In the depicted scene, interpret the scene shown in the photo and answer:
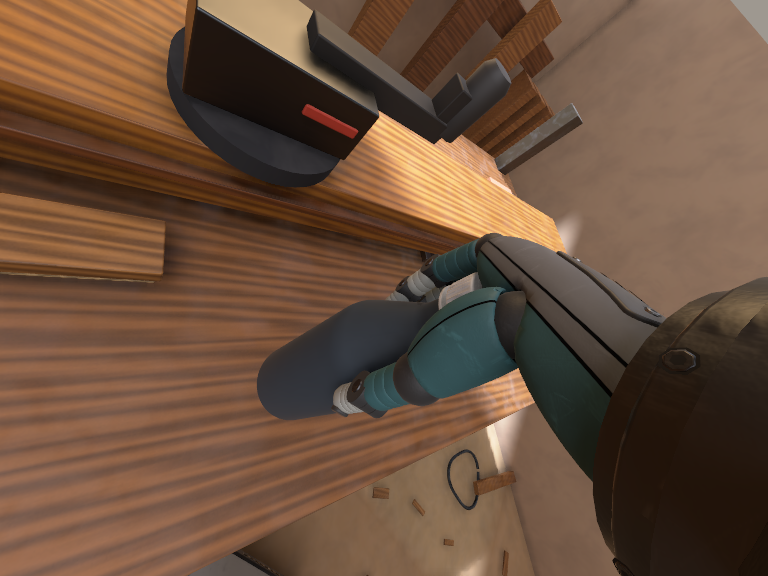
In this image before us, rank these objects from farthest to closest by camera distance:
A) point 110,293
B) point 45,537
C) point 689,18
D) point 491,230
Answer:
point 689,18 → point 491,230 → point 110,293 → point 45,537

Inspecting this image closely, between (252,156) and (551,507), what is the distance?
222.4 cm

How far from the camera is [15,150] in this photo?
0.235m

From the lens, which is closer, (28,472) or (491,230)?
(28,472)

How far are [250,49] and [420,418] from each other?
1.605 feet

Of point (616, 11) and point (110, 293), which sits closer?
point (110, 293)

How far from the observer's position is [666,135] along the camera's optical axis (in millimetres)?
1359

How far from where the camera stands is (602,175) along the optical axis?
1.541 metres

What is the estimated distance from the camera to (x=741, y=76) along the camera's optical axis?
1.196 meters

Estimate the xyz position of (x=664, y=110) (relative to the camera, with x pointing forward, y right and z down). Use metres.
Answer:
(1.370, 1.359, -0.860)

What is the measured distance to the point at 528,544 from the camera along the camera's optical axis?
1704 mm

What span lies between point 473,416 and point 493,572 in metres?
1.610

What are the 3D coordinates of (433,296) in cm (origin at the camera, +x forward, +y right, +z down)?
(16.5, 2.9, 0.5)

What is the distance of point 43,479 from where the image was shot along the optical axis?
0.689 ft

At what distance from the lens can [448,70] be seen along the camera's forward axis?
1669 mm

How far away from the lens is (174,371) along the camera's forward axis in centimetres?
28.0

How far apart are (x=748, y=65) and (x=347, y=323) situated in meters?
2.093

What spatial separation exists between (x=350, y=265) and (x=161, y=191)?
0.259 m

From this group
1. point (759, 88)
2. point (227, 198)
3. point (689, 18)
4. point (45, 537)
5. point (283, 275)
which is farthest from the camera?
point (689, 18)

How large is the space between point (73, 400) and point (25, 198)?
170 mm

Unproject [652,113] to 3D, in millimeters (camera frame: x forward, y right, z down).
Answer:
(1402, 1332, -865)

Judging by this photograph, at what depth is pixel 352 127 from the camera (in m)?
0.297

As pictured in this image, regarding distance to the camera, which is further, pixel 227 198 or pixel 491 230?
pixel 491 230
